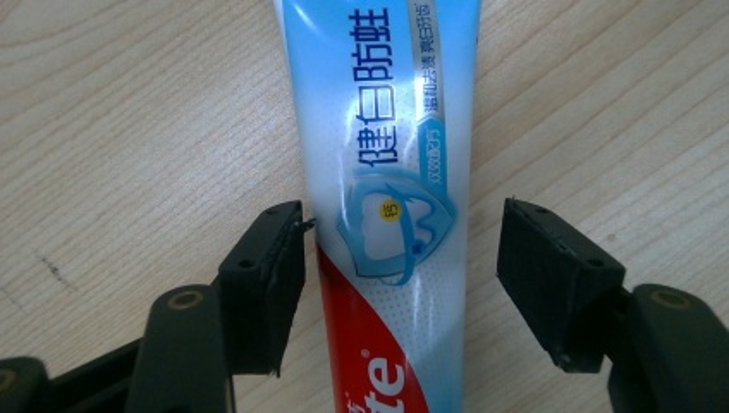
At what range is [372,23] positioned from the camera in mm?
96

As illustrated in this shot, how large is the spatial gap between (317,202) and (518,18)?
0.08m

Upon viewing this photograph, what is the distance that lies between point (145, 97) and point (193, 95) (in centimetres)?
1.6

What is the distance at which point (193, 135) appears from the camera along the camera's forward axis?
0.12 meters

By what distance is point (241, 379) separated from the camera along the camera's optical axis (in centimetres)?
13.8

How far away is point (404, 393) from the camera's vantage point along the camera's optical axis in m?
0.10

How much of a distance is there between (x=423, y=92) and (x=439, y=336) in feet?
0.21

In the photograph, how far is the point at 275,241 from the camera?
0.08 metres

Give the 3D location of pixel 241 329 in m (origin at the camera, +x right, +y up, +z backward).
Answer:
(-0.023, -0.023, -0.070)

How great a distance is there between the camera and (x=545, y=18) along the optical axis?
0.359ft

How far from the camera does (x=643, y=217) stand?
0.12 metres

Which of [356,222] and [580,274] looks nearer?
[580,274]

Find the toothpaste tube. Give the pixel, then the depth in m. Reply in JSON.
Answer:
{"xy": [387, 207], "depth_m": 0.098}

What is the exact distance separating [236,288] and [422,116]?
0.204 ft

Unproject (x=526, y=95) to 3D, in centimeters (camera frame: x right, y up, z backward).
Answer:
(5.0, 3.4, -11.4)

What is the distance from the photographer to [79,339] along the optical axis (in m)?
0.14

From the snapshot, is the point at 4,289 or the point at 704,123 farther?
the point at 4,289

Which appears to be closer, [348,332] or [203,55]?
[348,332]
